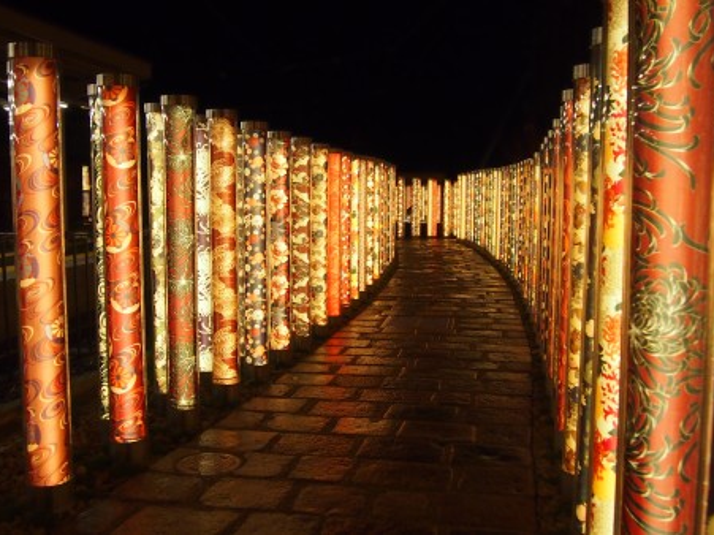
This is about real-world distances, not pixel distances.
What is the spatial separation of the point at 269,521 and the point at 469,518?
1.05 meters

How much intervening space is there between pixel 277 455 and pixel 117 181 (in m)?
2.00

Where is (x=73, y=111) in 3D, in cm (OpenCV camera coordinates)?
(-501, -276, 1395)

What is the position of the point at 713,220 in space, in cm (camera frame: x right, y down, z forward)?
(70, -9, 151)

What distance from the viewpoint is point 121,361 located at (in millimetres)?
4622

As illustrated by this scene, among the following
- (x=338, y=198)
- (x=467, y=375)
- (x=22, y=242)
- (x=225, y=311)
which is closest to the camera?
(x=22, y=242)

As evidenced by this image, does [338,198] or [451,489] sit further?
[338,198]

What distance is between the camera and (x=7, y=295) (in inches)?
274

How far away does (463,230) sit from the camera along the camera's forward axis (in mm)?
25956

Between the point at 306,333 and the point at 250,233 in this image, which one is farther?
the point at 306,333

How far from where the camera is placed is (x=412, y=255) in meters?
21.7

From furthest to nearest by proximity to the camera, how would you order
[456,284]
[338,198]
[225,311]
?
[456,284] → [338,198] → [225,311]

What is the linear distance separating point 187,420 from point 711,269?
448 centimetres

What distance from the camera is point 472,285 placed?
14.7m

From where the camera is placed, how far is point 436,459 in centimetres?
500

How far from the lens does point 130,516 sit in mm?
4141

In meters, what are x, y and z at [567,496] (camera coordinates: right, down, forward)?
(1.17, 1.27, 4.28)

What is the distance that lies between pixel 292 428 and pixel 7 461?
1856 millimetres

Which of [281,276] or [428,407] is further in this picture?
[281,276]

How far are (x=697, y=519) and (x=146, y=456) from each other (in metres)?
3.90

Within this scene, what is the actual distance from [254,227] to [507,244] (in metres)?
8.38

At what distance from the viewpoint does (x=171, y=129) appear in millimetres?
5194

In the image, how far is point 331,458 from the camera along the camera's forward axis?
5010 millimetres
